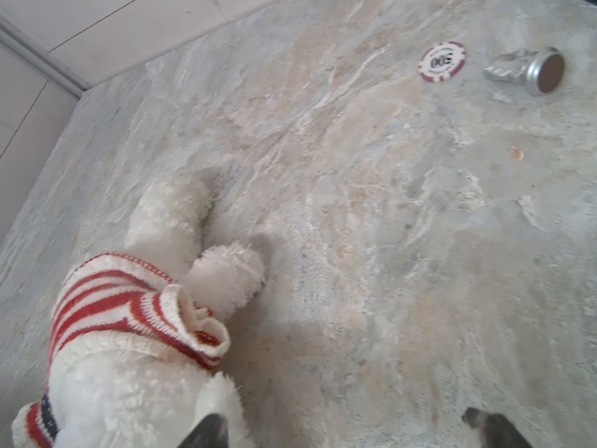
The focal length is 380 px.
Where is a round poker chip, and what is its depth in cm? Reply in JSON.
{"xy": [440, 63], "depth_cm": 33.1}
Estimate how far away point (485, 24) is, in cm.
32.9
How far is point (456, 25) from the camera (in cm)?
34.6
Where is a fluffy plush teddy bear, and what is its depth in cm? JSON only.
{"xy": [139, 337], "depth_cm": 23.5}
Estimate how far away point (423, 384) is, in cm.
23.0
